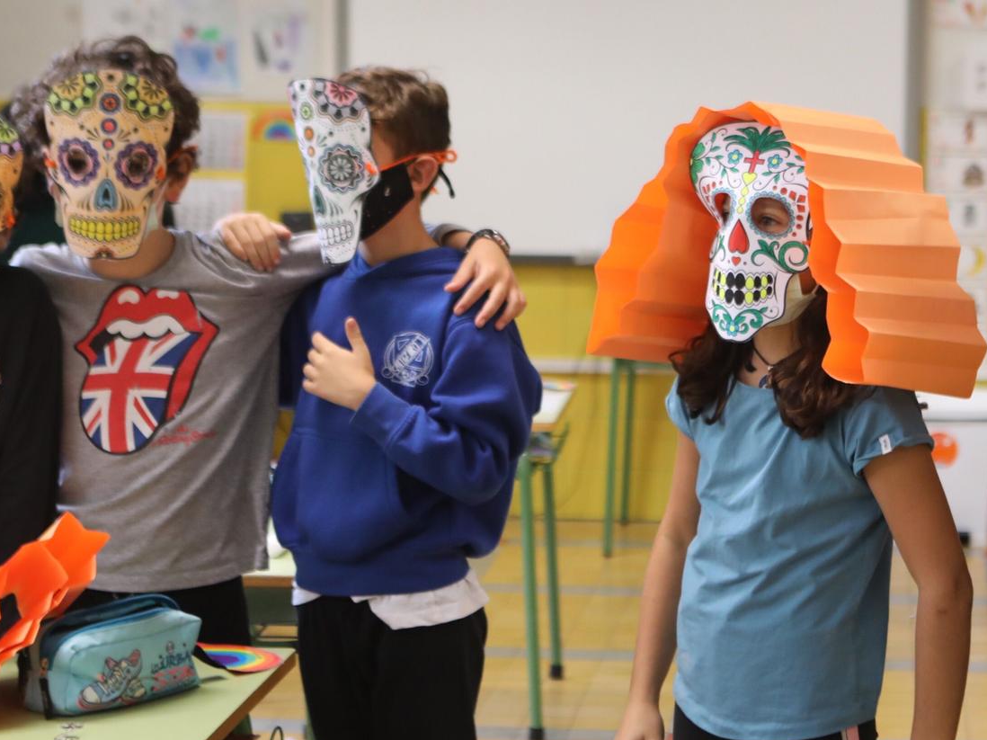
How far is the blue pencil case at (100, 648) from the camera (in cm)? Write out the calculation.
Endpoints: (22, 678), (198, 637)
Physical size ≈ 21.6 cm
Apparent size = √((198 − 22)² + (678 − 637)²) = 181 px
Focal length ≈ 1590 px
Distance from the camera = focal length × physical size / apparent size = 1590 × 21.6 / 181 = 189.7 cm
